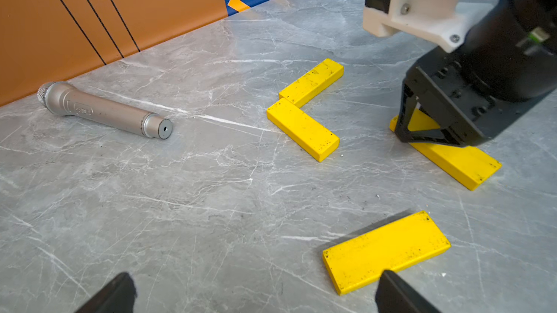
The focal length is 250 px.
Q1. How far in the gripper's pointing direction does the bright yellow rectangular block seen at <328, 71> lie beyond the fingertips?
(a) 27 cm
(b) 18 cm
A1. (a)

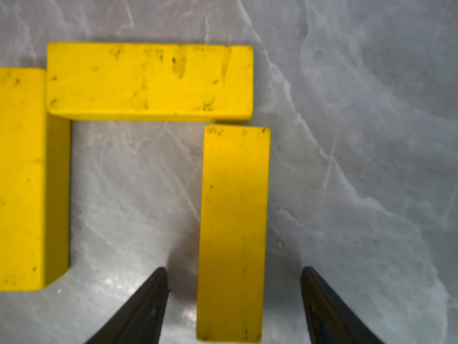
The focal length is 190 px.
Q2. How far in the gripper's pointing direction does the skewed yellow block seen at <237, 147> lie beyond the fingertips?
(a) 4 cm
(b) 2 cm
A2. (b)

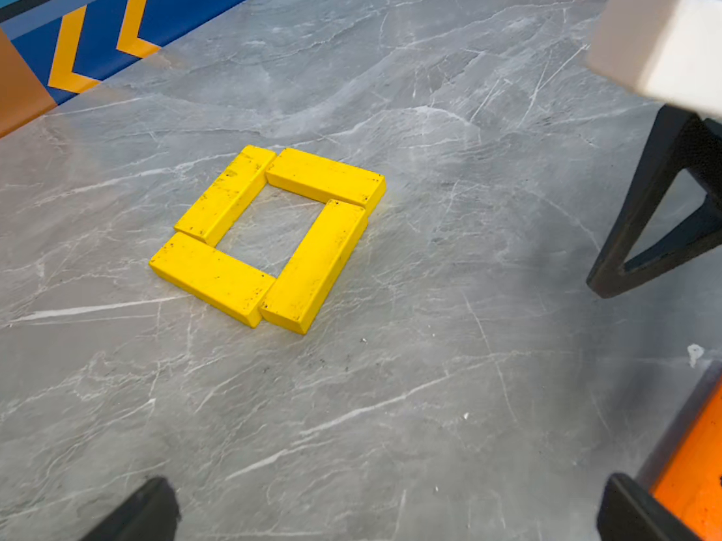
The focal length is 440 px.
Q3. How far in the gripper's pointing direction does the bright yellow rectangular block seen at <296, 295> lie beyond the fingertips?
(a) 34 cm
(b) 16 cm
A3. (b)

